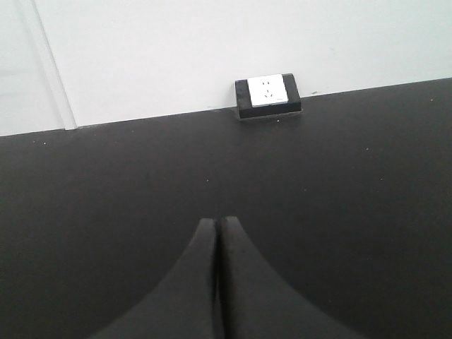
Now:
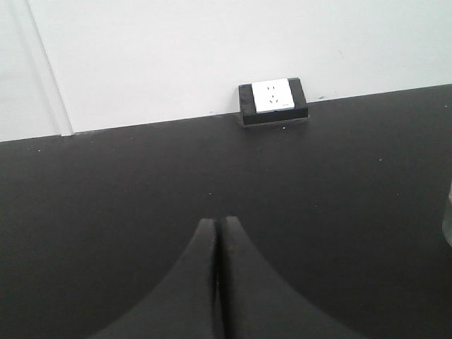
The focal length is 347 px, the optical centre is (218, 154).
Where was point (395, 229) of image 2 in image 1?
[377, 210]
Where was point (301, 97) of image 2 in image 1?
[294, 92]
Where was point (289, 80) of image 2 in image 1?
[284, 75]
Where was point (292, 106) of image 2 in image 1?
[286, 100]
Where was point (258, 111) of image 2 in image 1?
[253, 105]
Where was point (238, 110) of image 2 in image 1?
[234, 105]
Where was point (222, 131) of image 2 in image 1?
[219, 124]
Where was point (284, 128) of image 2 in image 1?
[278, 121]
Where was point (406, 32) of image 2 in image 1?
[395, 29]
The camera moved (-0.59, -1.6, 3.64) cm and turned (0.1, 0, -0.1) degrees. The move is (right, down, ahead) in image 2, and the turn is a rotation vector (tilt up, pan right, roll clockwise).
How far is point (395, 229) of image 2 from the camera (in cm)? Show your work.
In image 1: (377, 210)
Lens distortion: small
Without the rotation = (377, 210) rotated by (-0.1, 0, 0.1) degrees = (377, 211)
Disparity in x = 377 - 395 = -18 px
Pixels from centre = 377 - 218 = 159 px
Depth = (focal length * move right - pixels from centre * move ahead) / disparity = (347 * (-0.59) - 159 * 3.64) / (-18) = (-204.73 - 578.76) / (-18) = -783.49 / (-18) = 43.5 cm
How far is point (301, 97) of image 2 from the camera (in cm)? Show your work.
In image 1: (294, 92)
Lens distortion: small
Without the rotation = (294, 92) rotated by (-0.1, 0, 0.1) degrees = (294, 93)
Disparity in x = 294 - 301 = -7 px, too small to triangulate
Depth ≈ 79.1 cm
